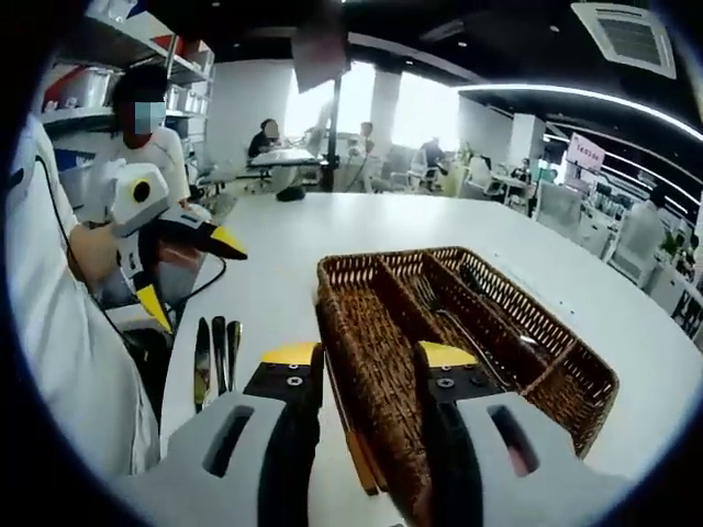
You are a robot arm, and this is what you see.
Give me the depth of pixel (532, 187). Give it in centimeters.
292.0 cm
Can you estimate how far pixel (532, 187) is from pixel (498, 143), in centimeters?
209.5 cm
Pixel (212, 126) from pixel (391, 302), distance, in centimeters?
418.5 cm
Which one is more distant from the lens: pixel (212, 126) or pixel (272, 245)?
pixel (212, 126)
Compute the depth of pixel (391, 302) in camera coordinates. Give it in centimeters.
28.3 cm
